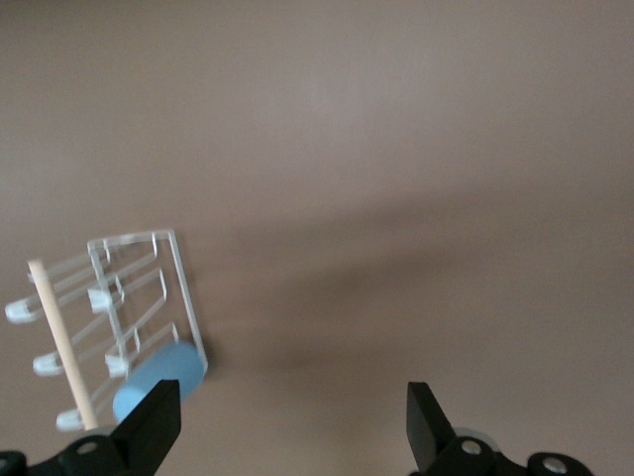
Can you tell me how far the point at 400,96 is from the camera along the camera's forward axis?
1.652 ft

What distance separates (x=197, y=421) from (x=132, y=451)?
1.996ft

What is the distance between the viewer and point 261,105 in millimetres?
518

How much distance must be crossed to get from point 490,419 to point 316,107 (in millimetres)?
552

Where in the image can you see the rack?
[139, 308]

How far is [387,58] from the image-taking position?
0.493 m

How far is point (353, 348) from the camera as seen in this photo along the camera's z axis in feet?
1.959

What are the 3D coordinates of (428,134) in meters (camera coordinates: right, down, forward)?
(0.145, -0.144, 0.513)

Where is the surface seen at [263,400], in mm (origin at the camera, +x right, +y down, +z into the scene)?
(-94, 260, 631)

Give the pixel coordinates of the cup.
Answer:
[168, 368]

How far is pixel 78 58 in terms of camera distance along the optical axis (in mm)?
519

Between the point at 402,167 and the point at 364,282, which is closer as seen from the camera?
the point at 402,167

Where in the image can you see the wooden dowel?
[61, 342]

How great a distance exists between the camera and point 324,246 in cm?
56.1

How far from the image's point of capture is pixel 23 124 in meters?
0.546

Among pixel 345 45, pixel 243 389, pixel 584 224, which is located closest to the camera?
pixel 345 45

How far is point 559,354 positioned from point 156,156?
2.177 feet

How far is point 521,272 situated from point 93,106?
2.135 feet

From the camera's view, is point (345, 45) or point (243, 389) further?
point (243, 389)

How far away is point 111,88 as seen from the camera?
1.722 feet
